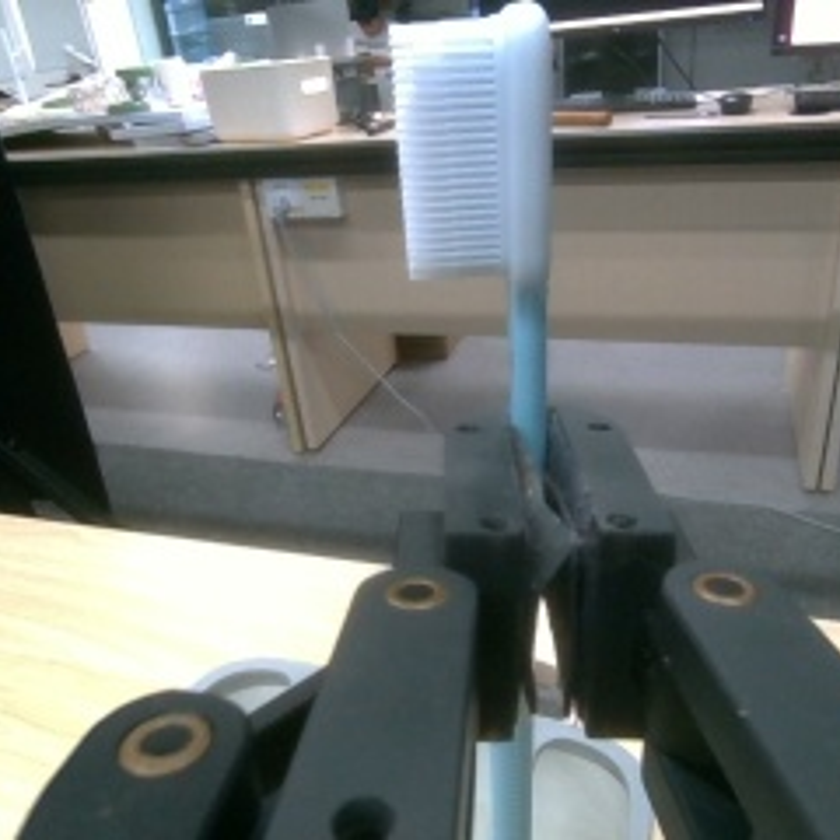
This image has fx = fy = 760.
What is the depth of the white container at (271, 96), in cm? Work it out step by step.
True span ≈ 25.6 cm
Opposite edges: (208, 108), (333, 93)
Span in the image = √((333 - 208)² + (108 - 93)²) = 126 px
Depth = focal length × true span / span in the image = 760 × 25.6 / 126 = 154.4 cm
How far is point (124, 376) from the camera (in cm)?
244.8
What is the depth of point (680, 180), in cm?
135.3
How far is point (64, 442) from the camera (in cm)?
133.6
